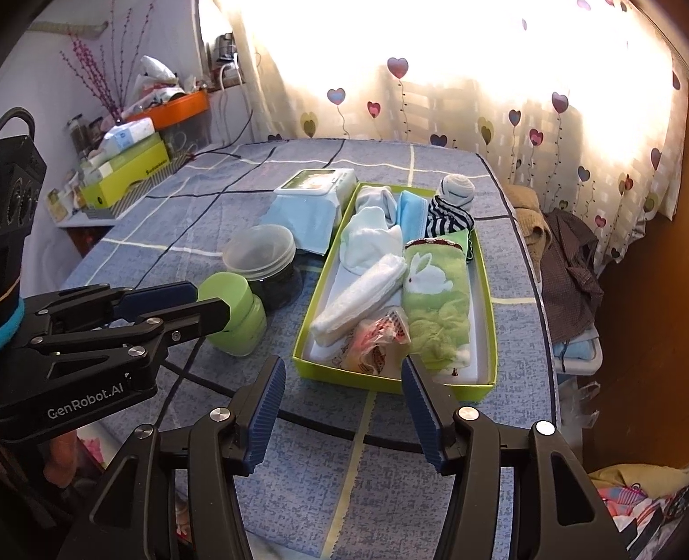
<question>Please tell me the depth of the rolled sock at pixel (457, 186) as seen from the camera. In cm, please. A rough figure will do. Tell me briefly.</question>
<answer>28 cm from the camera.</answer>
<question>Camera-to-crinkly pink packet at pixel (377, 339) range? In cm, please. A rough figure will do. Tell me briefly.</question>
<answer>It's roughly 19 cm from the lens.</answer>
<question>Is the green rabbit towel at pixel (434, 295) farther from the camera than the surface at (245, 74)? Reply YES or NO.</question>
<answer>NO</answer>
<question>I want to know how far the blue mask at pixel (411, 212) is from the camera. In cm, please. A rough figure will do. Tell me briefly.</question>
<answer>29 cm from the camera.</answer>
